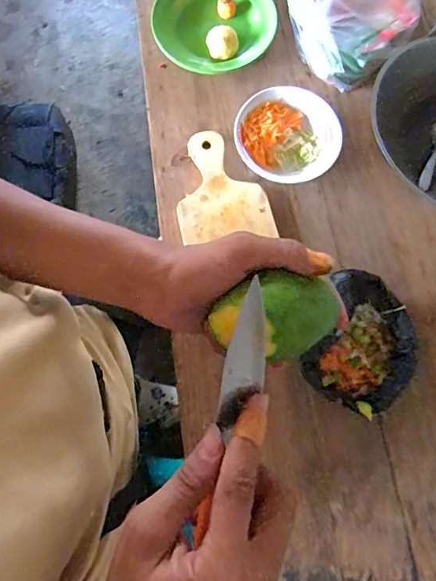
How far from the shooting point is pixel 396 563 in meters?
0.682

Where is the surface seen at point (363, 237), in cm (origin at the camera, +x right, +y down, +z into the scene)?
(21.7, -9.8, 72.5)

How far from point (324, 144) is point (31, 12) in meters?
1.485

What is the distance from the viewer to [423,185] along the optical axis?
2.266 feet

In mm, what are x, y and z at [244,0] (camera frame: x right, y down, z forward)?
(49, -523, 715)

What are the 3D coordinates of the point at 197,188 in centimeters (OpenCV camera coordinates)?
(-3.4, -17.1, 69.7)

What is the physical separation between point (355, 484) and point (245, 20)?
718 millimetres

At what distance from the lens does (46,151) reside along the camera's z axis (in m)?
1.277

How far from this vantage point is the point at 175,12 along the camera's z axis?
71.6cm

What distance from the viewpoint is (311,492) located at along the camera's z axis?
682 millimetres

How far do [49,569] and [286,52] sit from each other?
0.747m

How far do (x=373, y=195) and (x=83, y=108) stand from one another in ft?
3.850

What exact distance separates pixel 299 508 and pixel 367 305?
0.262 metres

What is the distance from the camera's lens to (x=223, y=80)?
2.401ft

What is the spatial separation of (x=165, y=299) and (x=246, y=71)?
1.875ft

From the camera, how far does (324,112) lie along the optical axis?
692mm

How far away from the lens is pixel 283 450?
0.680 metres

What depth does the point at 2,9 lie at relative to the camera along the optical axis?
1.478 metres
